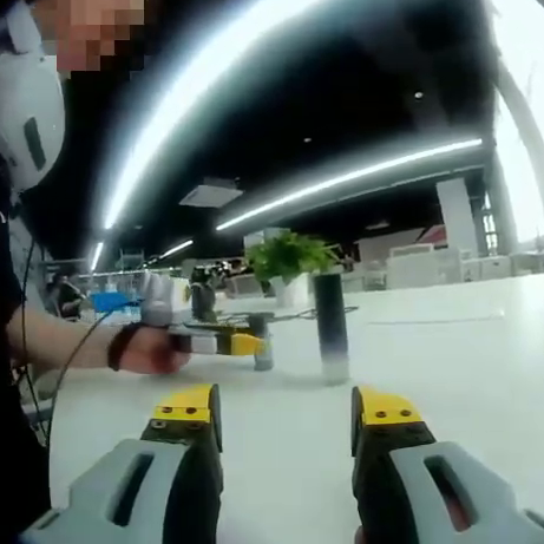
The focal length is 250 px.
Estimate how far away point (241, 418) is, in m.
0.193
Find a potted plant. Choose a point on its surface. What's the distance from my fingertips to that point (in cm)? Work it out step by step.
Where the fingertips would meet: pixel (316, 371), depth ≈ 12.8 cm
Potted plant: pixel (281, 261), depth ≈ 95.5 cm
Ahead = object depth − fingertip depth = 95.5 − 12.8 = 82.7 cm
Right of the fingertips ≈ -6.4 cm
Down from the fingertips ≈ -8.7 cm
Total distance = √(ahead² + right² + down²) = √(82.7² + (-6.4)² + (-8.7)²) = 83.4 cm
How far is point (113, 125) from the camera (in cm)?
180.9
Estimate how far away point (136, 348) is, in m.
0.278
